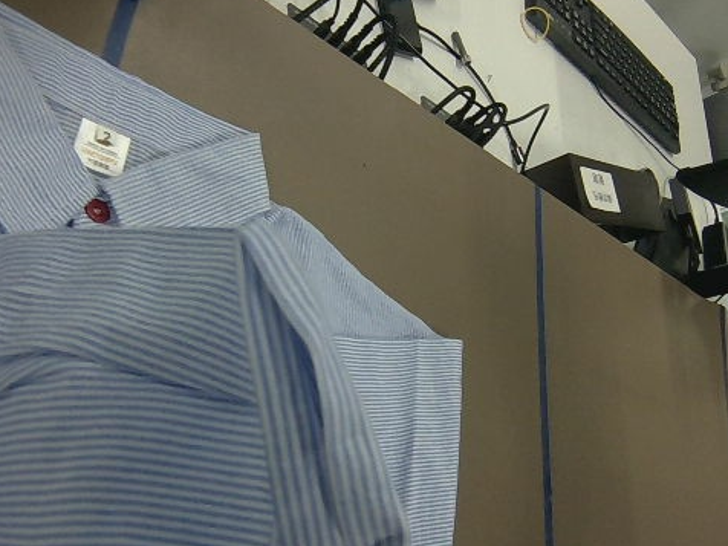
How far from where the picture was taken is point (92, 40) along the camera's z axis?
1.192ft

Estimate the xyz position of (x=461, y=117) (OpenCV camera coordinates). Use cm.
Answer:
(9.4, -15.2, 70.0)

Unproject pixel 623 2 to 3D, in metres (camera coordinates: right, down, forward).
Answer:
(0.452, -0.473, 1.269)

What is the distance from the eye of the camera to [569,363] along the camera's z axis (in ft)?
2.046

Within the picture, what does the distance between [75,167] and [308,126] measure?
0.171m

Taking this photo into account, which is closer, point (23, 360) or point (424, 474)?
point (23, 360)

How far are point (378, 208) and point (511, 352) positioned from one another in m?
0.167

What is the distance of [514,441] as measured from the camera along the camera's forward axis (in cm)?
53.8

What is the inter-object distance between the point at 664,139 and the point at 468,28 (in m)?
0.516

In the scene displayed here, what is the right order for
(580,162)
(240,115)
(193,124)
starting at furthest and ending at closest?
(580,162) > (240,115) > (193,124)

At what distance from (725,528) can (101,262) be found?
75.2cm

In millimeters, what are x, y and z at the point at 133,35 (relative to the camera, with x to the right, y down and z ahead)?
(-125, -128, 383)

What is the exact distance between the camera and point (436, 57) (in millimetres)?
796

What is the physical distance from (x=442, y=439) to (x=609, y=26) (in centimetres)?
90.7

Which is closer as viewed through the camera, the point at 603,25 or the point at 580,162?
the point at 580,162

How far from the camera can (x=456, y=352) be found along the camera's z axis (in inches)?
19.41

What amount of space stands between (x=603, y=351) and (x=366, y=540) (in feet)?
1.815

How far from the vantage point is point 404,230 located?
50.8 cm

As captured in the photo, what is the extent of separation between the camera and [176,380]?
0.254 m

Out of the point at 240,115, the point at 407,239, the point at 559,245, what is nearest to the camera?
the point at 240,115

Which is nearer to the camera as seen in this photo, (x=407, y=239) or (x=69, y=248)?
(x=69, y=248)

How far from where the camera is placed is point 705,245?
118.6cm

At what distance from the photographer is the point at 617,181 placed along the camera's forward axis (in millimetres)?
891
